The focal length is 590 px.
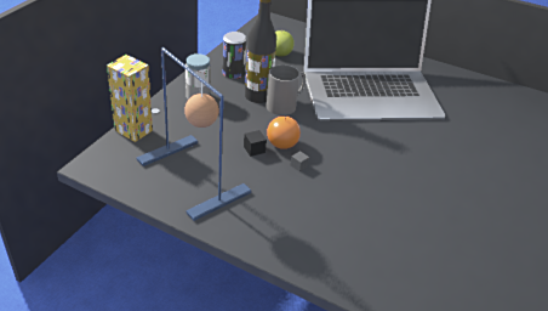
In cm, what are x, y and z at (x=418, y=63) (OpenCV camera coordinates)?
(42.8, -27.1, 180.3)

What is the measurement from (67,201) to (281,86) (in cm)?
85.3

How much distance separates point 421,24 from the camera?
175.9 centimetres

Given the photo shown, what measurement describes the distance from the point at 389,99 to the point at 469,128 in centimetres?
22.4

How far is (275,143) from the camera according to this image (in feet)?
4.793

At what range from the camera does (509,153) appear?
154.9 centimetres

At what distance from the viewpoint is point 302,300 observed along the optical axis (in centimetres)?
186.9

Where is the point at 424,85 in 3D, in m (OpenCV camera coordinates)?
(0.433, -0.200, 1.749)

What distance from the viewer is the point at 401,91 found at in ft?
5.623

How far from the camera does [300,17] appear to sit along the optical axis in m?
2.030

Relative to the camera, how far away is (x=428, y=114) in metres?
1.636

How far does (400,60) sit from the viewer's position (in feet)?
5.875

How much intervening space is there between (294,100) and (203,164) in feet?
1.075

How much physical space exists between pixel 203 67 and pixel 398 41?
599 mm

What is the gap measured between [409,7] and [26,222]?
4.279 ft

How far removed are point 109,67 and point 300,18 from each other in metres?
0.853

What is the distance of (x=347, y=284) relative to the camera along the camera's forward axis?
1.176m

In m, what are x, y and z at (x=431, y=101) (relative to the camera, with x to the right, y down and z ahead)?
(0.435, -0.149, 1.687)
